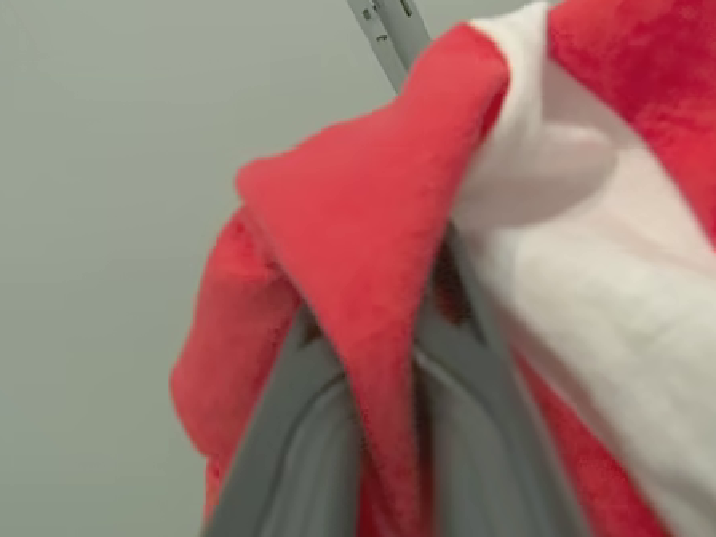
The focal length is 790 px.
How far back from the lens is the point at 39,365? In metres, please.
0.566 metres from the camera.

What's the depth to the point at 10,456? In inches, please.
About 21.9 inches.

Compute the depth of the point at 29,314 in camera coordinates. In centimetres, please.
Estimated at 55.8 centimetres.

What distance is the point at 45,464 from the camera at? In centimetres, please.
It's roughly 57.4 centimetres from the lens.

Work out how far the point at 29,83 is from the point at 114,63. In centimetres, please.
Close to 6.7 centimetres.

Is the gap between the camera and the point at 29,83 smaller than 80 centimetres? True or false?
true

